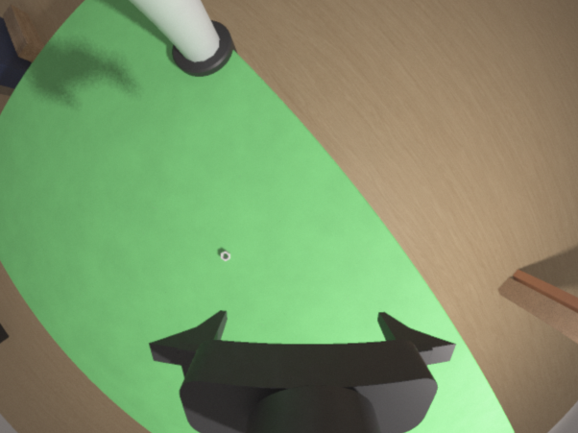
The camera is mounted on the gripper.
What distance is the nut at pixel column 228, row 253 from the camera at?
0.391 meters.
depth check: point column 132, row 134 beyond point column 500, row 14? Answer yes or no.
No.
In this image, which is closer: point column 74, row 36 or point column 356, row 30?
Point column 74, row 36.
